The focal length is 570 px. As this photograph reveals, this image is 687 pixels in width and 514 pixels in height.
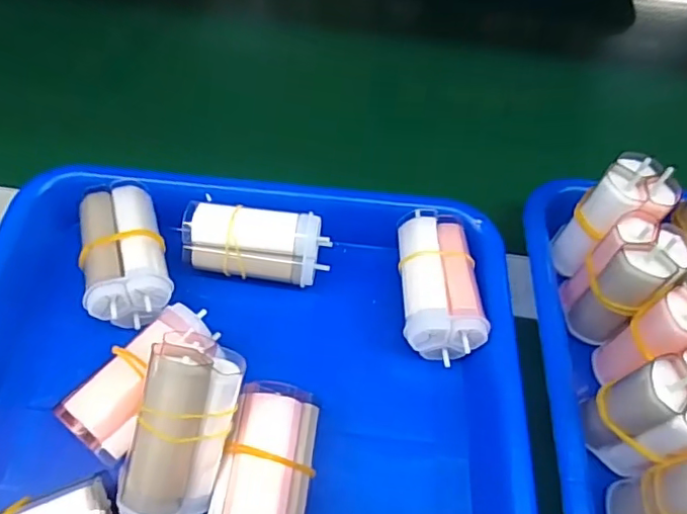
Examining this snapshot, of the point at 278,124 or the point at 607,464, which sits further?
the point at 278,124

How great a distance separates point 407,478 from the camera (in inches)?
9.64

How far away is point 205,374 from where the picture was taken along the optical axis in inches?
7.97

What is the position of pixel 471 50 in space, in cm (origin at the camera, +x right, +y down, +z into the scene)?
(13.7, -22.1, 61.3)

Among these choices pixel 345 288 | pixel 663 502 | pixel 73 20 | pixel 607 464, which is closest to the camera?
pixel 663 502

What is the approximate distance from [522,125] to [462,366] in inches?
17.05

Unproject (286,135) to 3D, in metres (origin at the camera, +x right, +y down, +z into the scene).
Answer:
(-0.069, -0.148, 0.688)

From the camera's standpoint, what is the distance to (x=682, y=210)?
29.2 cm

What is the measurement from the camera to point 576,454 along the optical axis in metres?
0.23

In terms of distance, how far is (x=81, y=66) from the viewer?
63.4 cm

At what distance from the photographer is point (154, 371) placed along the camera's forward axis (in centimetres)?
20.0

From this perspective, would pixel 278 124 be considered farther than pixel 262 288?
Yes

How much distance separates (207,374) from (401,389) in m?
0.10

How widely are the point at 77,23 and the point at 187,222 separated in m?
0.46

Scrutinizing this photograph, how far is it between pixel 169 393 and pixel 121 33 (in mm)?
548

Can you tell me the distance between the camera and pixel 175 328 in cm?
23.5

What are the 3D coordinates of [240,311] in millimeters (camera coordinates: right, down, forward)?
(-50, 26, 275)

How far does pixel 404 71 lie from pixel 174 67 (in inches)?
10.31

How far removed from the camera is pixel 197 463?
210mm

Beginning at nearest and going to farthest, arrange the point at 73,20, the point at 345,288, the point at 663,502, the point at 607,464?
the point at 663,502 → the point at 607,464 → the point at 345,288 → the point at 73,20

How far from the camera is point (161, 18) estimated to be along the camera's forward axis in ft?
2.04

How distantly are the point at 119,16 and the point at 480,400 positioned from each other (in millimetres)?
573

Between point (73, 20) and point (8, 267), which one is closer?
point (8, 267)
